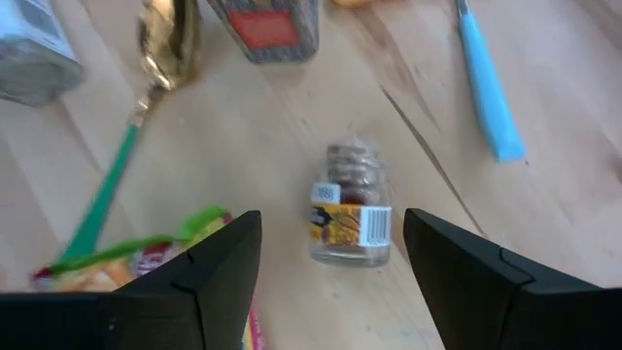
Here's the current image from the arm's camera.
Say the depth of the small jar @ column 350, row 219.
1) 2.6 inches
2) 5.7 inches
2

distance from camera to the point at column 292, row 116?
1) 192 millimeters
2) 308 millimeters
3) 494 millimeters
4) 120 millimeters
1

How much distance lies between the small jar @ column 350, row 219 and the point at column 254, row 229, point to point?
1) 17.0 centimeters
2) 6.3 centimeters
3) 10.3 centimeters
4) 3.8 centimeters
2

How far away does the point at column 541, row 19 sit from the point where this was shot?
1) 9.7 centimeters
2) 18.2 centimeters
2

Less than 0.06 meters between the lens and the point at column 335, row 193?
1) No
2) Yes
1

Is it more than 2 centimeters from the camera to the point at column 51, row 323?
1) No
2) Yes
2

